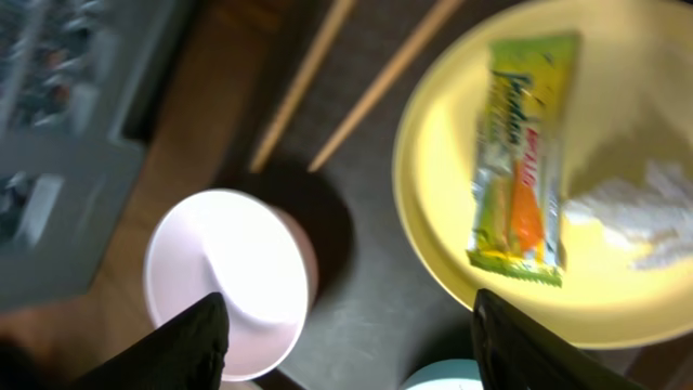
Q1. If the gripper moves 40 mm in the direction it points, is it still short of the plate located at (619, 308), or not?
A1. yes

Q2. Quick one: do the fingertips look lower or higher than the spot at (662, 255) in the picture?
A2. lower

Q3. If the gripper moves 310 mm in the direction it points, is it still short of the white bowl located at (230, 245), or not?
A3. no

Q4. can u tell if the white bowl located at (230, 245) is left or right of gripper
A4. left

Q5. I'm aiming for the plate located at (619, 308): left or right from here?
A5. right

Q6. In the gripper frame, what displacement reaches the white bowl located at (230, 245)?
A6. left 85 mm / down 73 mm / forward 150 mm

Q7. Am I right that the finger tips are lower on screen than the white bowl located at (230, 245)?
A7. yes

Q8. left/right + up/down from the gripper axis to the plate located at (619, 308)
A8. right 150 mm / down 64 mm

